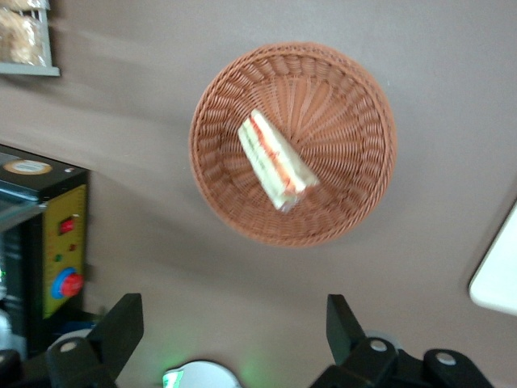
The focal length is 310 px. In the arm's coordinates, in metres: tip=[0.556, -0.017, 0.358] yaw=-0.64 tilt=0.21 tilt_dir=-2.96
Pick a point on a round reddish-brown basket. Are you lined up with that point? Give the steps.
Round reddish-brown basket: pixel (321, 100)
Spot straight below the gripper: (278, 177)
Error right in the image ≈ 0.056 m
Error up in the image ≈ 0.091 m
Image right, in the arm's axes = (cos(yaw), sin(yaw)) = (cos(-0.64), sin(-0.64)) = (0.802, -0.597)
Image up, in the arm's axes = (-sin(yaw), cos(yaw)) = (0.597, 0.802)
Move = error right · image right + error up · image up = 0.056 · (0.802, -0.597) + 0.091 · (0.597, 0.802) = (0.099, 0.040) m
New position = tip + move = (0.556, -0.017) + (0.099, 0.040) = (0.655, 0.023) m
Distance to move = √(0.099² + 0.040²) = 0.107 m
Lined up (within 0.02 m)? 0.107 ≥ 0.02, so no
